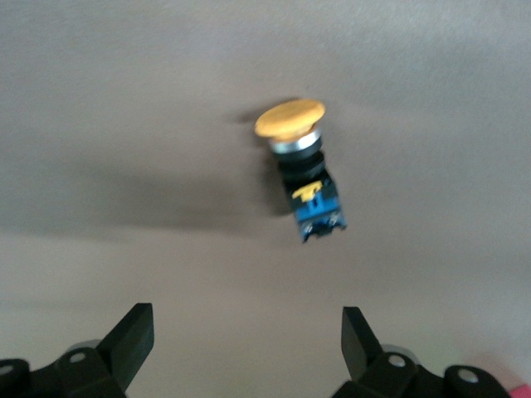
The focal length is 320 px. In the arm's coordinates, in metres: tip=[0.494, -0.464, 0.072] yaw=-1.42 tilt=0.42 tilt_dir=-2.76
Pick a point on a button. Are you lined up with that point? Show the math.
Button: pixel (300, 171)
Going straight down, the gripper lands at: (242, 236)
Error right in the picture ≈ 0.036 m
Error up in the picture ≈ 0.062 m
Picture right, in the arm's axes = (cos(yaw), sin(yaw)) = (cos(-1.42), sin(-1.42)) = (0.150, -0.989)
Picture up, in the arm's axes = (-sin(yaw), cos(yaw)) = (0.989, 0.150)
Move = error right · picture right + error up · picture up = 0.036 · (0.150, -0.989) + 0.062 · (0.989, 0.150) = (0.067, -0.026) m
Goal = tip + move = (0.494, -0.464) + (0.067, -0.026) = (0.561, -0.490) m
Length of the move = √(0.067² + (-0.026)²) = 0.072 m
Lined up (within 0.02 m)? 0.072 ≥ 0.02, so no
